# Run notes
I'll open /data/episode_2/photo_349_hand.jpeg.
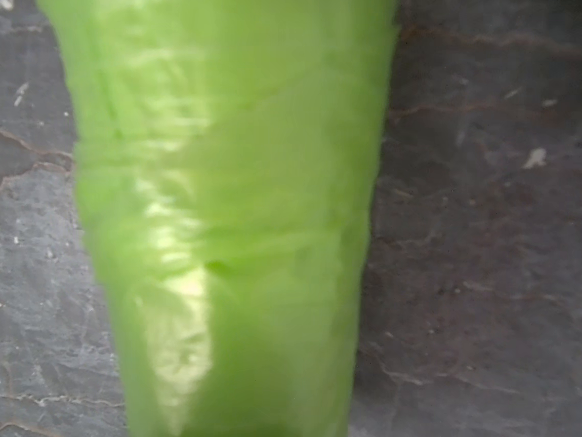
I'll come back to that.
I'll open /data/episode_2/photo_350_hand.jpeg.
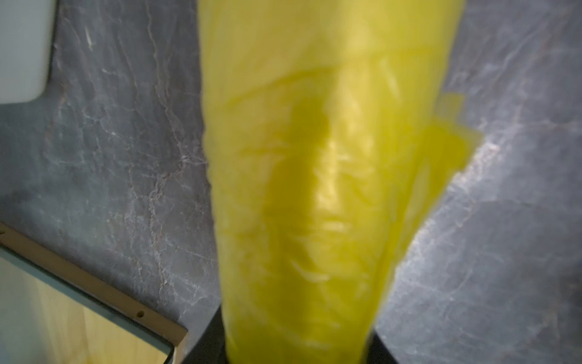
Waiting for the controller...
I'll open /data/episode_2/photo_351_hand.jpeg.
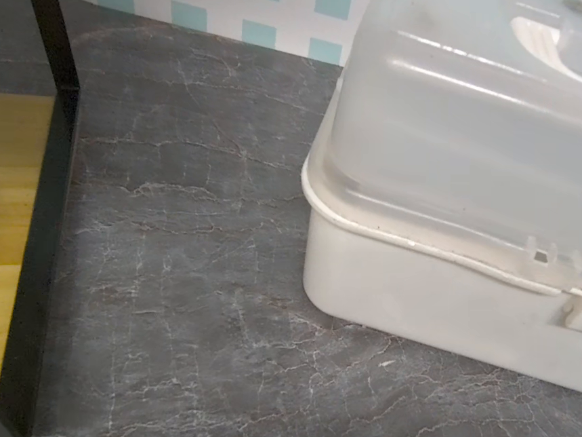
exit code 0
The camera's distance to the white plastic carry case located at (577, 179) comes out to 5.6 in.
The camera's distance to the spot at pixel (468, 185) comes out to 6.0 in.
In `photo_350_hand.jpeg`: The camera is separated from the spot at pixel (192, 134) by 3.8 in.
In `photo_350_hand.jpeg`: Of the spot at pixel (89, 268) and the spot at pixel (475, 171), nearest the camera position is the spot at pixel (475, 171).
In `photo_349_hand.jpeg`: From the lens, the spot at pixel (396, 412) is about 4.4 in away.
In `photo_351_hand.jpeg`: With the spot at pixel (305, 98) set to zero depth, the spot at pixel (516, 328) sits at -7.7 in.
